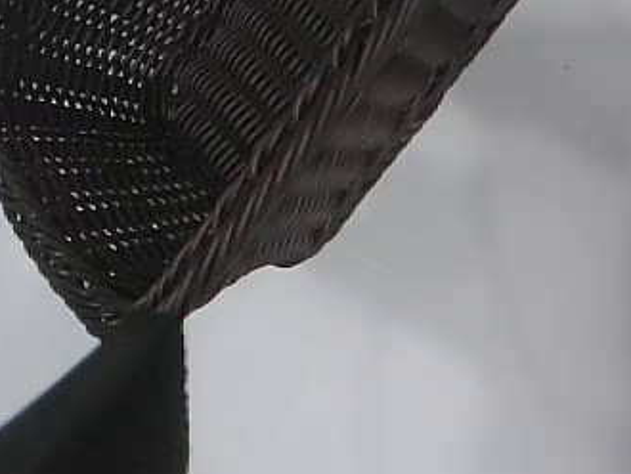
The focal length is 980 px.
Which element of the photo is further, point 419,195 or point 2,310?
point 2,310

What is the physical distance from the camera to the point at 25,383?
1.607 ft

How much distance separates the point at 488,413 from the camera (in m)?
0.339

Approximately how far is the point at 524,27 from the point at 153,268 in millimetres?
161

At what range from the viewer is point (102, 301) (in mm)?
333

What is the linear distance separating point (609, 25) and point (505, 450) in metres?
0.151

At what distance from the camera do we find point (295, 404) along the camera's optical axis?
0.389 meters

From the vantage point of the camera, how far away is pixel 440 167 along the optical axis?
37.2 cm

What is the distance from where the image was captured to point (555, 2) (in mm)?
350

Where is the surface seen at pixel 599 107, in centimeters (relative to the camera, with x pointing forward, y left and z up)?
(33.5, -9.9, 4.5)

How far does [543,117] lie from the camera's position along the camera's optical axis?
13.81 inches

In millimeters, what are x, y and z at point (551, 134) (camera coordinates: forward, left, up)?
(347, -85, 37)

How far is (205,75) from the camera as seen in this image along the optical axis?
0.442m

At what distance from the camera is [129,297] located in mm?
337

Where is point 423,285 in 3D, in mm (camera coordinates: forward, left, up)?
(366, -40, -18)

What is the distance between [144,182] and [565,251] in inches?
6.86

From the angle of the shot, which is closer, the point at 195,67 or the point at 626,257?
the point at 626,257

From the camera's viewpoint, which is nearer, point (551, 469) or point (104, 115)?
point (551, 469)

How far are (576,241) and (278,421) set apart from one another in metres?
0.137

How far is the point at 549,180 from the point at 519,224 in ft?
0.063

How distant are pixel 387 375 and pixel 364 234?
0.056 metres
